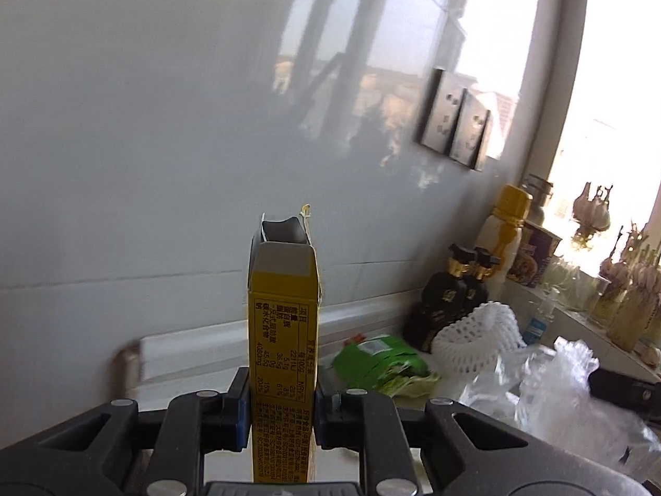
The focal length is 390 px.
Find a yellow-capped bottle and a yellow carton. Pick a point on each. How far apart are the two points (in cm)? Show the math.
Yellow-capped bottle: pixel (506, 233), depth ~ 49.2 cm
Yellow carton: pixel (282, 327), depth ~ 11.6 cm
Difference across the image ~ 33.7 cm
Depth difference = 49.2 - 11.6 = 37.6 cm
Straight-line distance = sqrt(difference across the image**2 + depth difference**2) = sqrt(33.7**2 + 37.6**2) = 50.5 cm
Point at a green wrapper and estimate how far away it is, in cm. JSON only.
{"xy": [381, 358], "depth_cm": 36.5}
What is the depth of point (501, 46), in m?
0.40
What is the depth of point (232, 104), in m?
0.24
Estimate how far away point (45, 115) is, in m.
0.17
